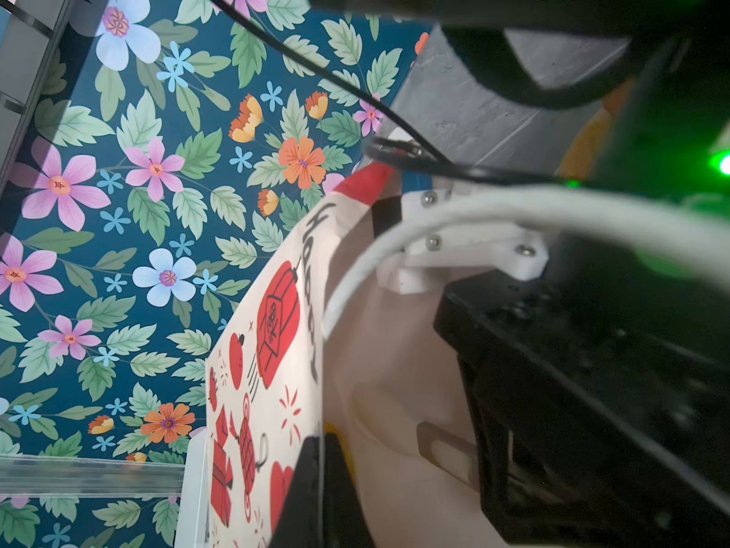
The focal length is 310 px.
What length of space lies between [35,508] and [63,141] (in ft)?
1.622

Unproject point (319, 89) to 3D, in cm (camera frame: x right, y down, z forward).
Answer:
(-7.2, -25.9, 45.6)

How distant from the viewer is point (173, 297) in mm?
439

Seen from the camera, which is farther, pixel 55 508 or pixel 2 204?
pixel 55 508

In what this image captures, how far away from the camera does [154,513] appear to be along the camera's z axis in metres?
0.481

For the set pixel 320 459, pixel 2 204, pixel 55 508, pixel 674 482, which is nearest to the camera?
pixel 674 482

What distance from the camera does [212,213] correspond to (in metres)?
0.433

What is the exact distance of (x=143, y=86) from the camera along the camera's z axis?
0.345 metres

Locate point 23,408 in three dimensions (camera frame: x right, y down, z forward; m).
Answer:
(-0.494, 0.183, 0.375)

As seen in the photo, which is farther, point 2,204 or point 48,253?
point 48,253

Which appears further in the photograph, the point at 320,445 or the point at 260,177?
the point at 260,177

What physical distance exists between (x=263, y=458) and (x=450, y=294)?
3.96 inches

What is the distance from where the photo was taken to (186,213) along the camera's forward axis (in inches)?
16.35

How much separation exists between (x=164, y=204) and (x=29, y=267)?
0.583 feet

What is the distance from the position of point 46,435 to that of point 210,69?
0.561 metres

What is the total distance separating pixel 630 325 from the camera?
0.068 m

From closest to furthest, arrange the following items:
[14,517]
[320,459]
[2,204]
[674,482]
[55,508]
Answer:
[674,482] < [320,459] < [2,204] < [14,517] < [55,508]

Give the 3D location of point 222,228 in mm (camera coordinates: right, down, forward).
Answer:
(-221, -65, 447)

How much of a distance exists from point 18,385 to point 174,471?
0.296 metres

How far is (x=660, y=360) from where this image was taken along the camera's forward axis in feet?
0.216

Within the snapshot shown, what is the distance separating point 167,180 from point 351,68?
12.37 inches

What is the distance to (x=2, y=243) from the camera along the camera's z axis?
12.29 inches

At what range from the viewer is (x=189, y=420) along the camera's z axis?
1.709 ft
